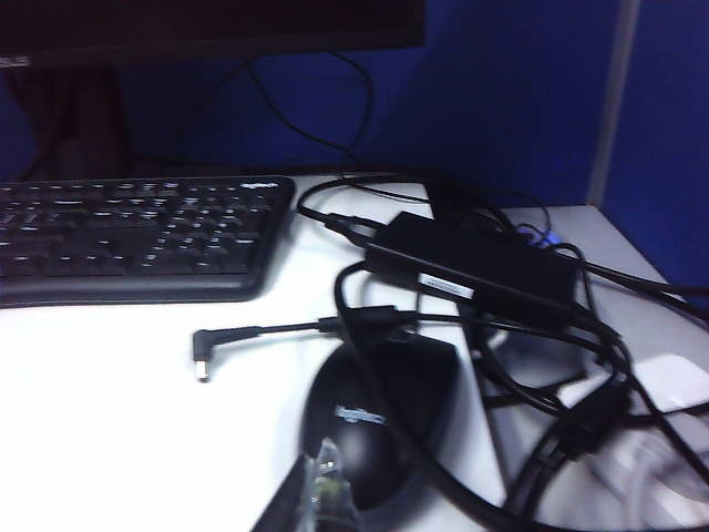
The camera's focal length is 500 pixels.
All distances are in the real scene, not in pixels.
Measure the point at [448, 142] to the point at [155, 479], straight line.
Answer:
~44.4cm
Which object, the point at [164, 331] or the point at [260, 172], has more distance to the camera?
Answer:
the point at [260, 172]
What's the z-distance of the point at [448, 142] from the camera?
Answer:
~55.3cm
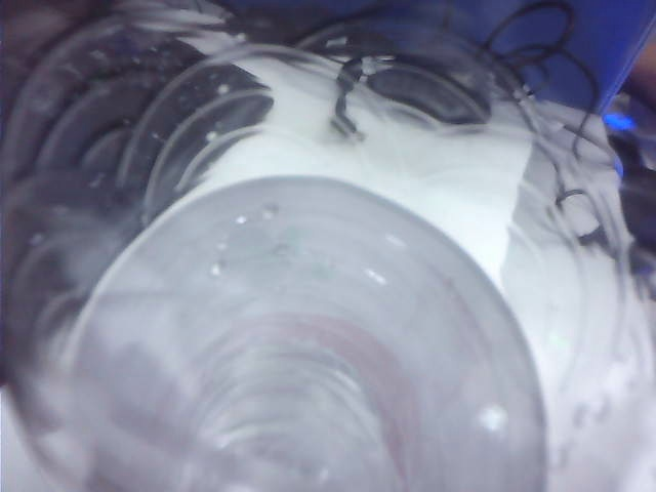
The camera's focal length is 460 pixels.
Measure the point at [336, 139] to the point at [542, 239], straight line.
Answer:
~18.7cm
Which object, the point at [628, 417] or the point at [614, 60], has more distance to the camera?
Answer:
the point at [614, 60]
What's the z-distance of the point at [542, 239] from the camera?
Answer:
~38.1cm
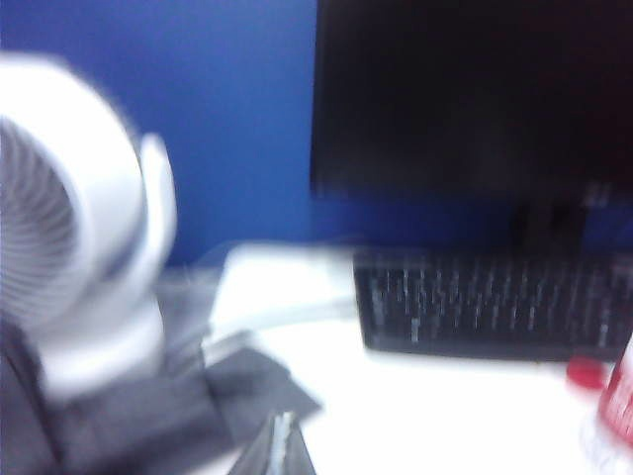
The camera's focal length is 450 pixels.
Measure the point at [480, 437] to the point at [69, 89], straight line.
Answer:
~41.5cm
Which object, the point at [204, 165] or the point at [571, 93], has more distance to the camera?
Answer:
the point at [204, 165]
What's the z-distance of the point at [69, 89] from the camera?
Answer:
~35.6cm
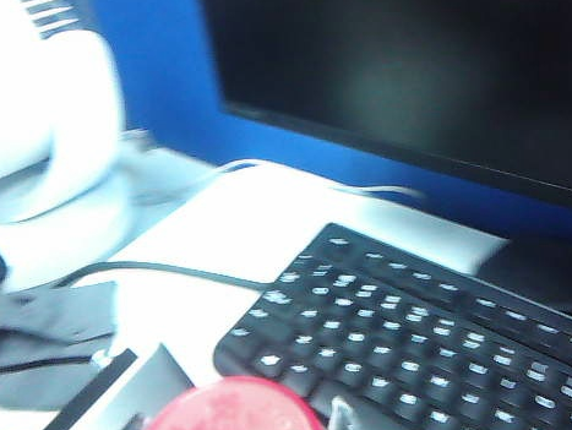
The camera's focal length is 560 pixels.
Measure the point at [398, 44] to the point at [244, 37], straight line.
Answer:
~10.9cm
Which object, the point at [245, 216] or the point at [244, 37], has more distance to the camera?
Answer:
the point at [245, 216]
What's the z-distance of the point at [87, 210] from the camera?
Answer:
~55.9cm
